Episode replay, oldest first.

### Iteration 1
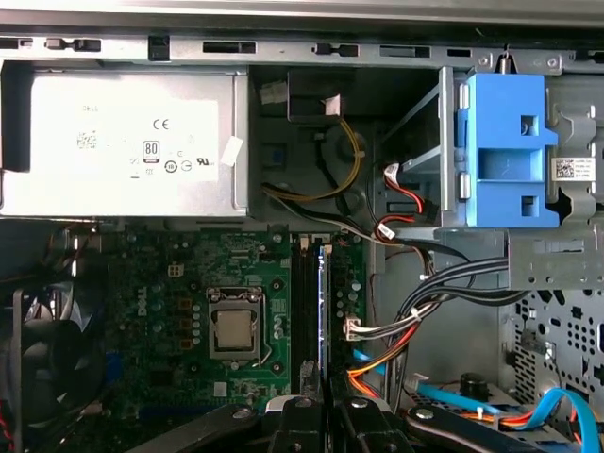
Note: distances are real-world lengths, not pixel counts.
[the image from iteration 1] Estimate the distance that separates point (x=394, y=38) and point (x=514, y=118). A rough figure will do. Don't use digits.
Eight centimetres.


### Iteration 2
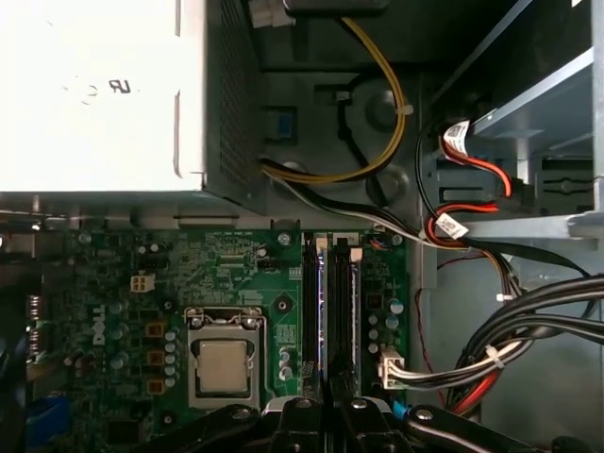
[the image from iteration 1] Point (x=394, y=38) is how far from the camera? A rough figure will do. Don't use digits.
Nineteen centimetres.

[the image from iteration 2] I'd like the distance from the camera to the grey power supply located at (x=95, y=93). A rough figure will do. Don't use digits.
Ten centimetres.

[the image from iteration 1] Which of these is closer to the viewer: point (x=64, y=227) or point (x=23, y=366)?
Point (x=23, y=366).

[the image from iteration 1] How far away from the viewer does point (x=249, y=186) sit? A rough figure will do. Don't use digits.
Twenty-one centimetres.

